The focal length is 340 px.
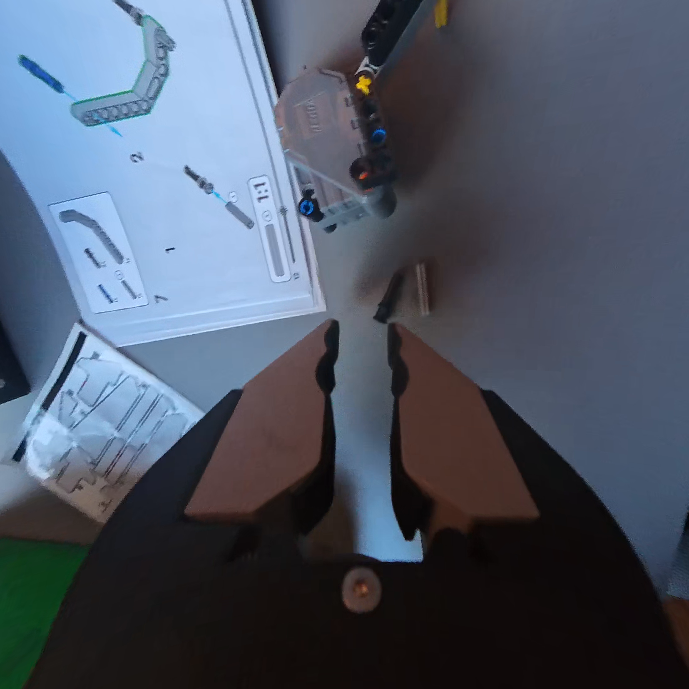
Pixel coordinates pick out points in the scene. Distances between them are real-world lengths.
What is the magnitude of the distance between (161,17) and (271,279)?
102 mm

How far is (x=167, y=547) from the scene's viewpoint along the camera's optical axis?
0.059 meters

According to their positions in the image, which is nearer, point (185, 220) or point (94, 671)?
point (94, 671)

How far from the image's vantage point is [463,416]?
84mm

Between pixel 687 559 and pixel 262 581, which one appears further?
pixel 687 559

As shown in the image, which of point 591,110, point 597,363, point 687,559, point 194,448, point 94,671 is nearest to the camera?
point 94,671

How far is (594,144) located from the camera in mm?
131

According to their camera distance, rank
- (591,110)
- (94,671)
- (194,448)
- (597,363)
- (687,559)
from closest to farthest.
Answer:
1. (94,671)
2. (194,448)
3. (591,110)
4. (597,363)
5. (687,559)

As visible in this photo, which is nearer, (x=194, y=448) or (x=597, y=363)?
(x=194, y=448)

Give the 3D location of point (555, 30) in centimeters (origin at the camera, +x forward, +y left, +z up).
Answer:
(12.5, -7.9, 11.7)

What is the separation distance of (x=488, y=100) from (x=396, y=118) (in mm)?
37

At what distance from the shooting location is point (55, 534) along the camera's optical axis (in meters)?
0.236

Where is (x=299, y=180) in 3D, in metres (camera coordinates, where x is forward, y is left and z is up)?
(0.137, 0.017, 0.065)

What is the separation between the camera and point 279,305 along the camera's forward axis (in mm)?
171

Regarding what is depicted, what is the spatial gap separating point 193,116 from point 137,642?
0.175 m

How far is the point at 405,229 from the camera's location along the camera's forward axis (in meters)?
0.152

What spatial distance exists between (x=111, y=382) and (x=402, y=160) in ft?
0.635

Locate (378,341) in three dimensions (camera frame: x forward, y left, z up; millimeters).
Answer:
(167, -18, 1)

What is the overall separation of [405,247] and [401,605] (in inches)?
5.36

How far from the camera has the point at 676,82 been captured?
0.122 metres

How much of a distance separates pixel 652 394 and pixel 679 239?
7.0cm

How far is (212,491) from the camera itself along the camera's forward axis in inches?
2.70

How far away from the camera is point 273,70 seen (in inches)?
5.71
